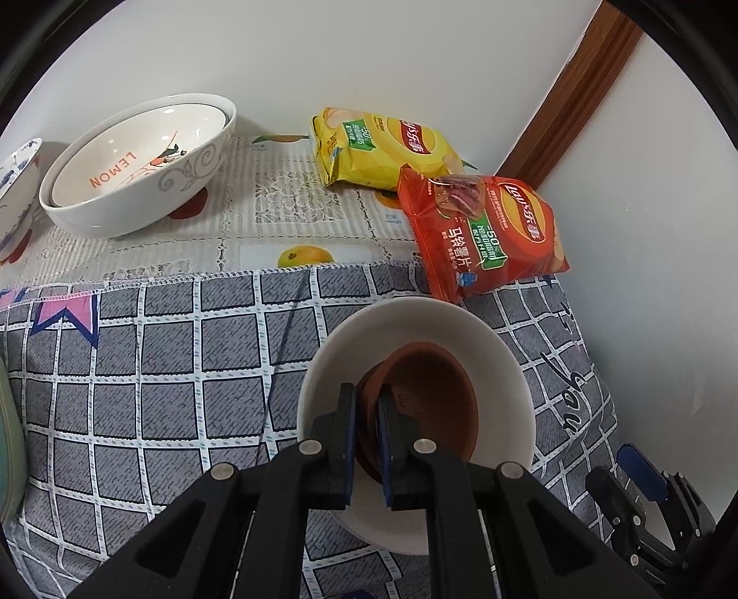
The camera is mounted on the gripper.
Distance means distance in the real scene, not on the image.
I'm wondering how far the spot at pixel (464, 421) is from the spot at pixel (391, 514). 6.0 centimeters
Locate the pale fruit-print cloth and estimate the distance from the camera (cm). (258, 221), 21.3 centimeters
